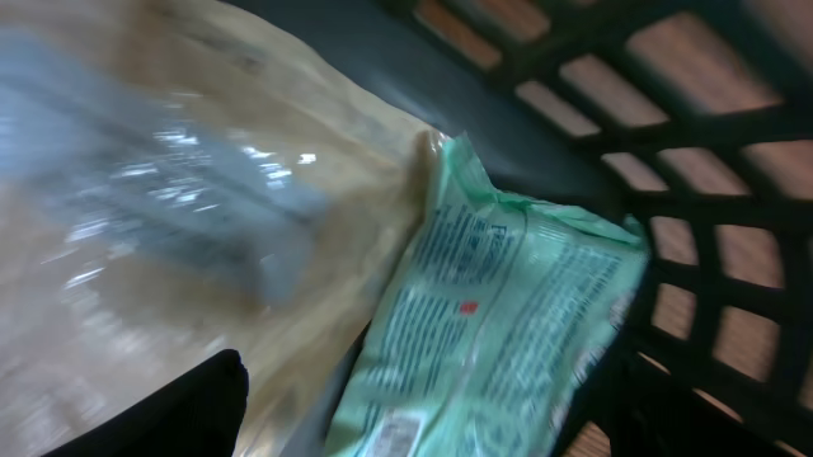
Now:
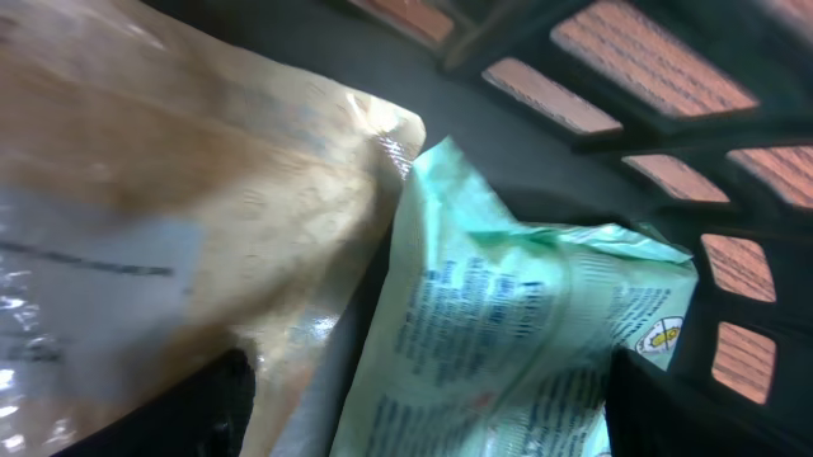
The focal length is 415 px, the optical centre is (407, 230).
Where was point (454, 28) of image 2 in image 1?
[500, 59]
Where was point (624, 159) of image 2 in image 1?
[602, 157]
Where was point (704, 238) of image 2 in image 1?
[651, 221]
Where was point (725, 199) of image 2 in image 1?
[666, 188]
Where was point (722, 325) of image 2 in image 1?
[661, 284]
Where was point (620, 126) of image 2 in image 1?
[600, 131]
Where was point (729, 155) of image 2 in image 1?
[661, 155]
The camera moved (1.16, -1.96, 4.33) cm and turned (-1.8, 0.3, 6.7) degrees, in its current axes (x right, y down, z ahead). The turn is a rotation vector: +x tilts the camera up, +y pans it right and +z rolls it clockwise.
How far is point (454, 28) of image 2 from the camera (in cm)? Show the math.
Match in image 1: (500, 59)
Lens distortion: small
With the camera's turn undone = (500, 59) rotated by (1.8, -0.3, -6.7) degrees = (477, 34)
Disparity in x = 477 - 454 = 23 px
Pixels from centre = 477 - 407 = 70 px
Depth = (focal length × move right - pixels from centre × move ahead) / disparity = (415 × 1.16 - 70 × 4.33) / 23 = (481.4 - 303.1) / 23 = 178.3 / 23 = 7.8 cm
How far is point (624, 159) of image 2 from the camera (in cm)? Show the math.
Match in image 1: (602, 157)
Lens distortion: small
With the camera's turn undone = (602, 157) rotated by (1.8, -0.3, -6.7) degrees = (590, 121)
Disparity in y = 121 - 159 = -38 px
Pixels from centre = 121 - 230 = -109 px
Depth = (focal length × move down - pixels from centre × move ahead) / disparity = (415 × (-1.96) - (-109) × 4.33) / (-38) = (-813.4 - (-471.97)) / (-38) = -341.43 / (-38) = 9.0 cm
